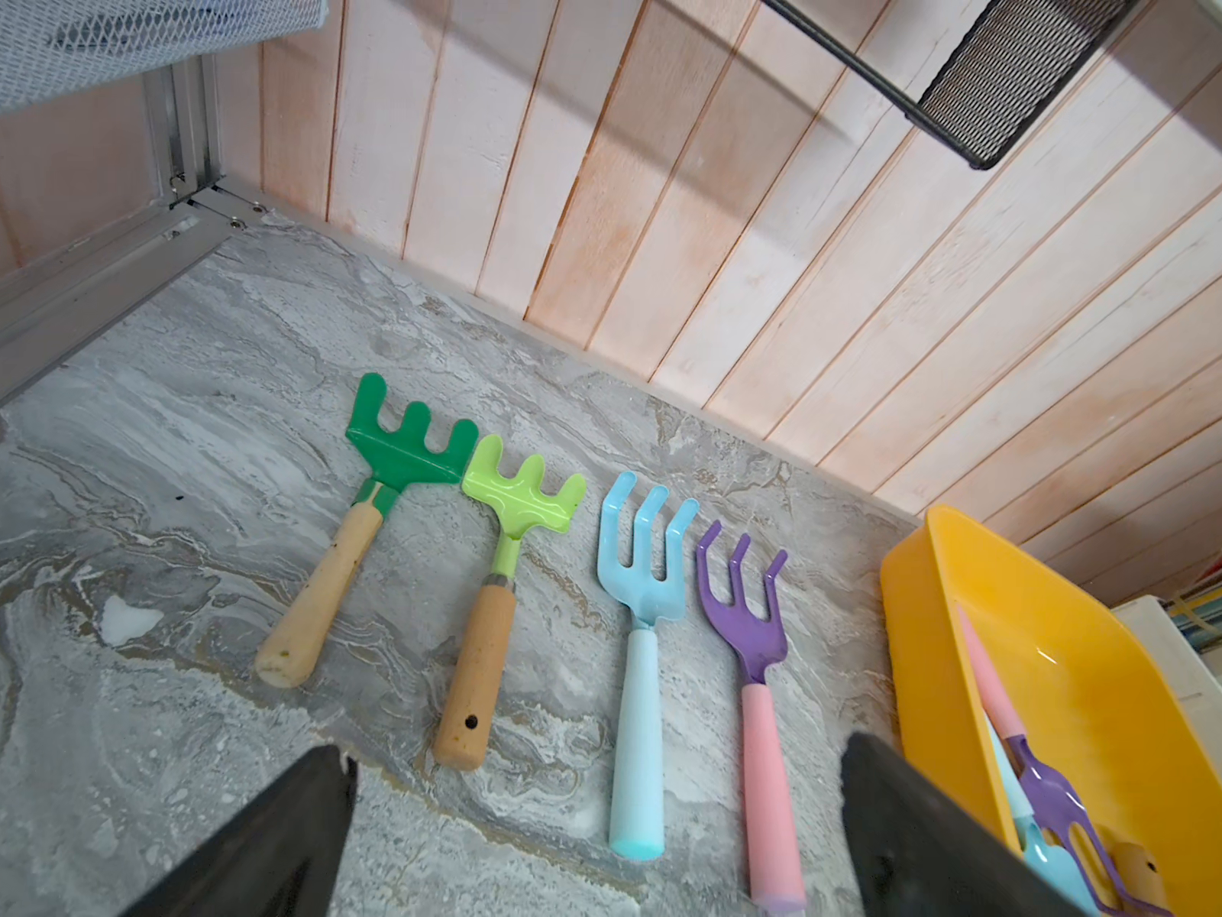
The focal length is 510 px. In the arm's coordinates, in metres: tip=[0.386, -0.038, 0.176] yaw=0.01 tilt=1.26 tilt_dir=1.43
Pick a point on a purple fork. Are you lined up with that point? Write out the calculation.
Purple fork: at (776, 880)
Spot straight below the gripper: (422, 880)
Offset right in the image ≈ 0.162 m
Offset up in the image ≈ 0.005 m
Image right, in the arm's axes = (cos(yaw), sin(yaw)) = (cos(0.01), sin(0.01)) = (1.000, 0.010)
Image up, in the arm's axes = (-sin(yaw), cos(yaw)) = (-0.010, 1.000)
Move = offset right × image right + offset up × image up = 0.162 × (1.000, 0.010) + 0.005 × (-0.010, 1.000) = (0.162, 0.007) m
Goal = tip + move = (0.386, -0.038) + (0.162, 0.007) = (0.548, -0.031) m
Length of the move = √(0.162² + 0.007²) = 0.162 m
Lined up (within 0.02 m)? 0.162 ≥ 0.02, so no
